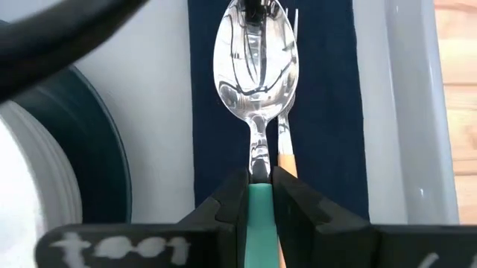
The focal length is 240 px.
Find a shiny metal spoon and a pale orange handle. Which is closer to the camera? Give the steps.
Shiny metal spoon: at (256, 53), depth ≈ 11.4 cm
Pale orange handle: at (287, 159), depth ≈ 16.2 cm
Depths: 11.4 < 16.2
Closer to the camera: shiny metal spoon
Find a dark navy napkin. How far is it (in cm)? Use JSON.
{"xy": [326, 112], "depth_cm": 17.0}
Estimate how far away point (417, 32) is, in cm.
17.1
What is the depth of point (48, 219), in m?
0.09
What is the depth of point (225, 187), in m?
0.08
